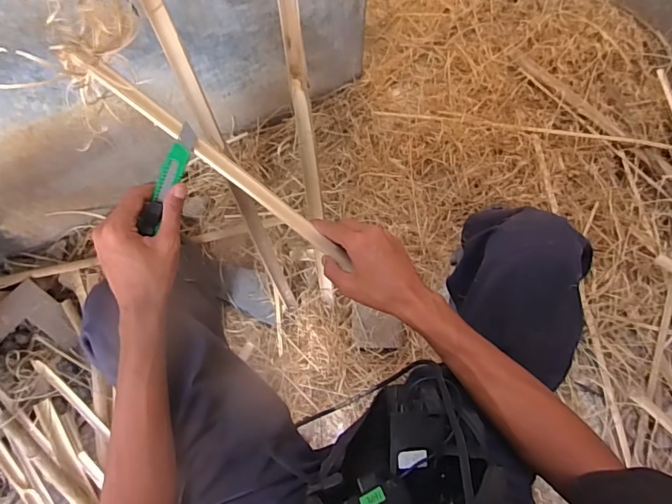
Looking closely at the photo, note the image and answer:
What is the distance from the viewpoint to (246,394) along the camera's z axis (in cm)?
58.7

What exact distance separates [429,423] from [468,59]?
3.213ft

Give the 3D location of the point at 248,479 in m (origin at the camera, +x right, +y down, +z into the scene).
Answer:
(-0.105, 0.271, 0.541)

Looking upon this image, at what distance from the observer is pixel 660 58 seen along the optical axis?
1.085 meters

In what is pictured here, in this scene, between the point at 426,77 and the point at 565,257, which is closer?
the point at 565,257

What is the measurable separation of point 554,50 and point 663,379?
789 mm

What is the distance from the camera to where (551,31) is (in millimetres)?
1128

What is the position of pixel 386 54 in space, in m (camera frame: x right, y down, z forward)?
(0.133, -0.517, 1.188)

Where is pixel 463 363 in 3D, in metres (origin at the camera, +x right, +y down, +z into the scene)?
(0.139, 0.122, 0.495)

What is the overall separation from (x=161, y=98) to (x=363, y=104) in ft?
1.589

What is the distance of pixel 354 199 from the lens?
1038 mm

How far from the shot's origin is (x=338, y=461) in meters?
0.446

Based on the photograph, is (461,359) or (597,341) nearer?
(461,359)

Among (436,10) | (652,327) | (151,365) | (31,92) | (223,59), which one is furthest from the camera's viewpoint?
(436,10)

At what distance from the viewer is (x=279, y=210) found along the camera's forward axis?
54.6 centimetres

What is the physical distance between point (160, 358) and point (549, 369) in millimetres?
434

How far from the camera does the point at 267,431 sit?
0.577 m

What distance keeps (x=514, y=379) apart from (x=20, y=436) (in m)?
0.929

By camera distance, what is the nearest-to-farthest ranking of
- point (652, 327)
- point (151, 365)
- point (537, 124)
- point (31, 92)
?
point (151, 365)
point (31, 92)
point (652, 327)
point (537, 124)

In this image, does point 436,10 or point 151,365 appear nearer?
point 151,365

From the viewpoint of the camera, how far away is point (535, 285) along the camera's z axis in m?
0.509

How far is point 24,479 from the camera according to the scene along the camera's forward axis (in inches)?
35.24

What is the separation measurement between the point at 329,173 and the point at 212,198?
287mm
